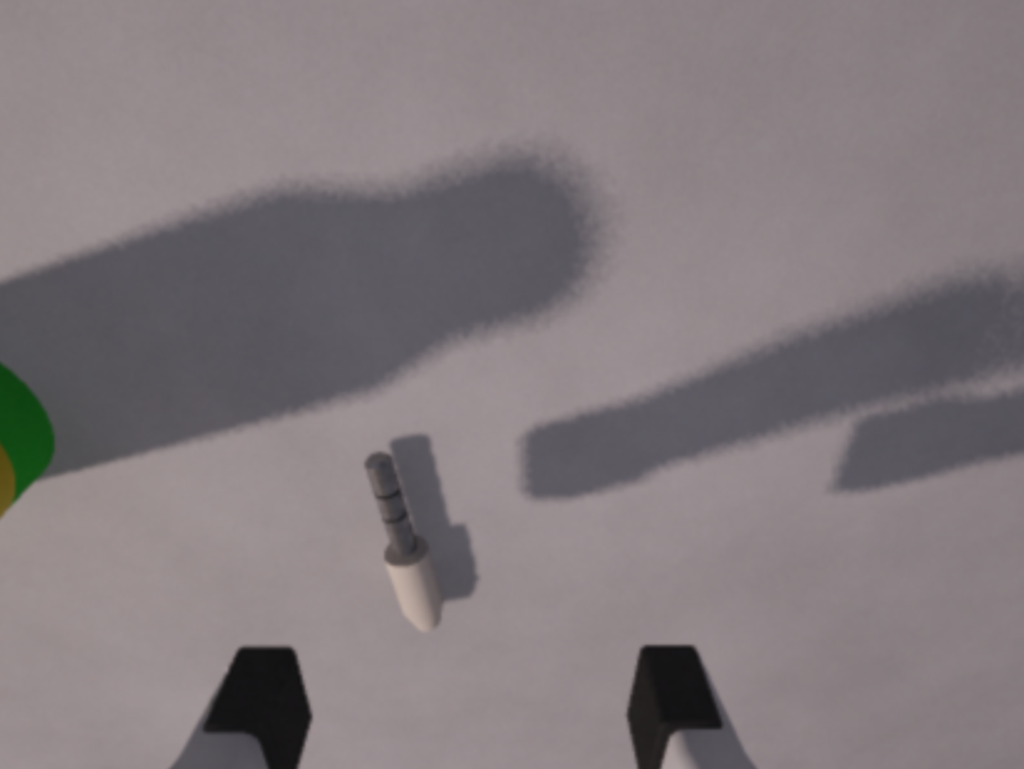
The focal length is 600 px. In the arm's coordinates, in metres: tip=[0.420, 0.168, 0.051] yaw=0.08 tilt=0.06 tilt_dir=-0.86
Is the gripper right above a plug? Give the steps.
Plug: at (405, 549)
Going straight down, the gripper lands at: (469, 513)
Offset right in the image ≈ -0.016 m
Offset up in the image ≈ -0.004 m
Image right, in the arm's axes = (cos(yaw), sin(yaw)) = (cos(0.08), sin(0.08)) = (0.997, 0.080)
Image up, in the arm's axes = (-sin(yaw), cos(yaw)) = (-0.080, 0.997)
Move = offset right * image right + offset up * image up = -0.016 * (0.997, 0.080) + (-0.004) * (-0.080, 0.997) = (-0.016, -0.005) m
Goal = tip + move = (0.420, 0.168) + (-0.016, -0.005) = (0.404, 0.163) m
Distance to move = sqrt((-0.016)^2 + (-0.005)^2) = 0.017 m
Lined up (within 0.02 m)? 0.017 < 0.02, so yes
